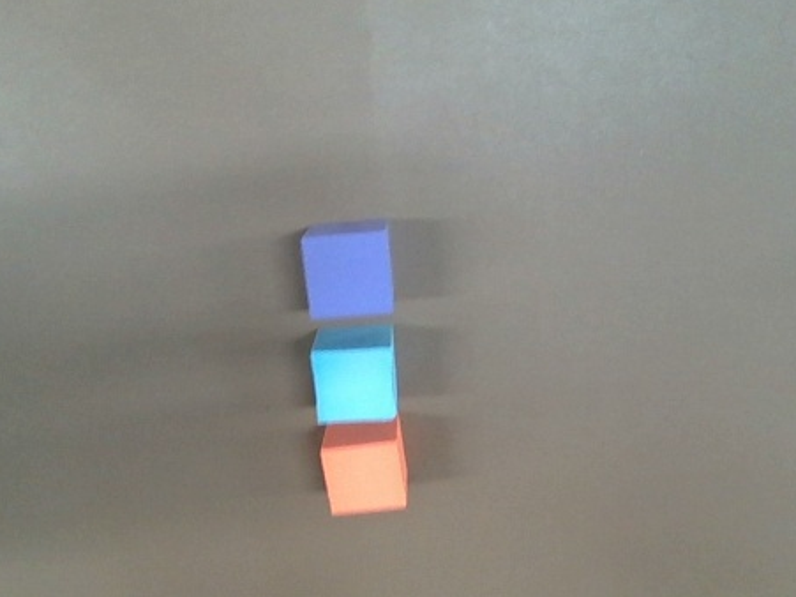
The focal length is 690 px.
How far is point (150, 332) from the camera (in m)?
0.578
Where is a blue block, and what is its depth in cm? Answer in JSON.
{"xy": [353, 357], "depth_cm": 51.9}
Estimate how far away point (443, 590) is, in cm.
66.6
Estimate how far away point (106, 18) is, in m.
0.489
